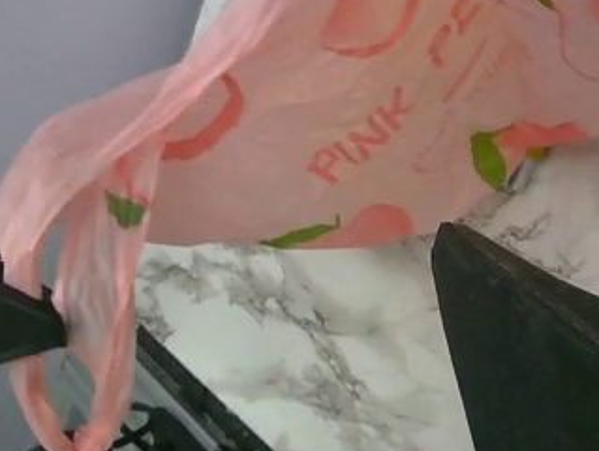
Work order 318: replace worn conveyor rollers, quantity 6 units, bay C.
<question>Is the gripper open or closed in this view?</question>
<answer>It is open</answer>
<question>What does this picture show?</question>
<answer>A thin pink plastic bag with a fruit-like print and green leaves is held up by its handles near a white marbled surface, with dark gripper parts at the edges.</answer>
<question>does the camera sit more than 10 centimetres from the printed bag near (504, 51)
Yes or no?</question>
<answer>yes</answer>
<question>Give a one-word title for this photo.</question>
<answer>Bag</answer>
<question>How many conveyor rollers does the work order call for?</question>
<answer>The work order calls for 6 units.</answer>
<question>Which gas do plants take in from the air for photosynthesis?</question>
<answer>Carbon dioxide</answer>
